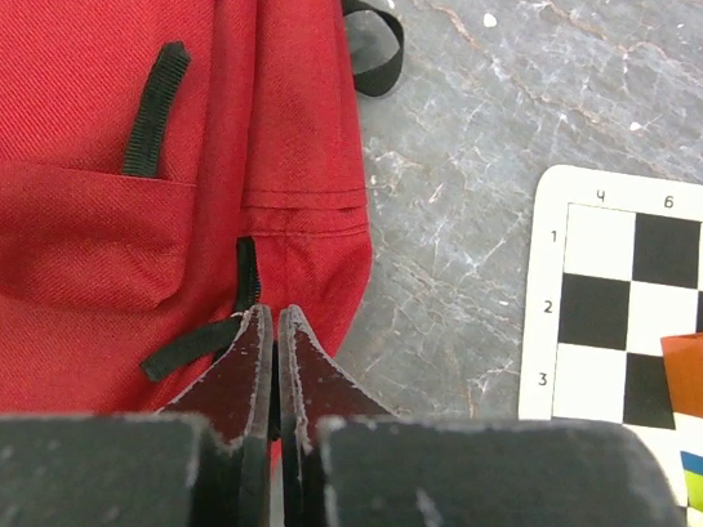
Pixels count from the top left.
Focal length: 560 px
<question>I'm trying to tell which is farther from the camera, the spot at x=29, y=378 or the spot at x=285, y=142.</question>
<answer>The spot at x=285, y=142 is the farther one.</answer>
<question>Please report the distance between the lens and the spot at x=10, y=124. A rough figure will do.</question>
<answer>Roughly 16 cm from the viewpoint.</answer>
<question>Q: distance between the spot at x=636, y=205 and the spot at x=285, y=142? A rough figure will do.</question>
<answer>Close to 20 cm.</answer>
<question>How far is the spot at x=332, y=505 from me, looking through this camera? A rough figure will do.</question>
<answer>Depth: 3 cm.</answer>
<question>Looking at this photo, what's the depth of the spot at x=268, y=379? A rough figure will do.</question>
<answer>Maybe 10 cm.</answer>
